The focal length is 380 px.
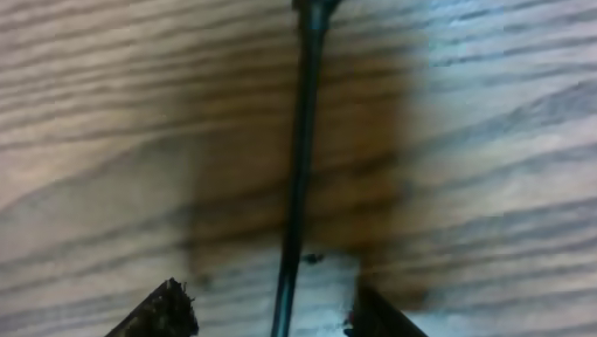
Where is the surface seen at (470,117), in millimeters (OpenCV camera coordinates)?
(38, -11, 87)

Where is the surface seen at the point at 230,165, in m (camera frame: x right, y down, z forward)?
(-0.017, -0.001, 0.096)

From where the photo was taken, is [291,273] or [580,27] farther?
[291,273]

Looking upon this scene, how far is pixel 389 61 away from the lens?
8.6 centimetres

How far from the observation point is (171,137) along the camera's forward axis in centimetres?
9.7

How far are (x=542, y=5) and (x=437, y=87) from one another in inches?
1.00

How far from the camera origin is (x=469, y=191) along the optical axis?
3.56 inches

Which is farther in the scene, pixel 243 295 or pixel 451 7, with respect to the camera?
pixel 243 295

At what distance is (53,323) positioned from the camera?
115 millimetres

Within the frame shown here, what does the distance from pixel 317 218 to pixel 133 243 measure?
5.3 cm

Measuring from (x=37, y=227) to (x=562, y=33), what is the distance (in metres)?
0.14

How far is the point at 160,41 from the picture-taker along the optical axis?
0.299ft

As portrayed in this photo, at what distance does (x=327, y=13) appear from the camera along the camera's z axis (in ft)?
0.28

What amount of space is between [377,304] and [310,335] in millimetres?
33

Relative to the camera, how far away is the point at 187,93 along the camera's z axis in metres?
0.09

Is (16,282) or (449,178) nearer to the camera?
(449,178)

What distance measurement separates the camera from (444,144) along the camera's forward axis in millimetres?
89

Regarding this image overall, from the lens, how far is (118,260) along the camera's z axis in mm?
107

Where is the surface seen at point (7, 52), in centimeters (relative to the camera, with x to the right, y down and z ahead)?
(-7.9, -3.1, 9.7)

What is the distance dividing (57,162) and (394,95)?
0.09 meters
